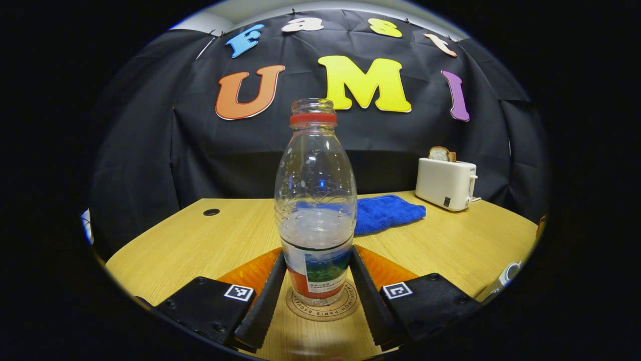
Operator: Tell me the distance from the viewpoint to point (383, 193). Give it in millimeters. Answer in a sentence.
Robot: Point (383, 193) lies at roughly 511 millimetres from the camera.
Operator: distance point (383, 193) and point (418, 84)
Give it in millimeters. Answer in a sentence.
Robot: The distance of point (383, 193) from point (418, 84) is about 516 millimetres.
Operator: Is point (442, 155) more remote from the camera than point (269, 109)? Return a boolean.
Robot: False
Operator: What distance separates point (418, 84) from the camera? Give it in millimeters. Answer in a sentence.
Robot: The range from the camera to point (418, 84) is 414 millimetres.
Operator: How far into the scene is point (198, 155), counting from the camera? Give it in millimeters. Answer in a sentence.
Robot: Point (198, 155) sits 477 millimetres from the camera.
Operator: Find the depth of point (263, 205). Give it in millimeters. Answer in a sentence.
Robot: In this image, the depth of point (263, 205) is roughly 436 millimetres.
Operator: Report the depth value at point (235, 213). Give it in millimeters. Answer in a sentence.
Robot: The z-distance from the camera to point (235, 213) is 374 millimetres.
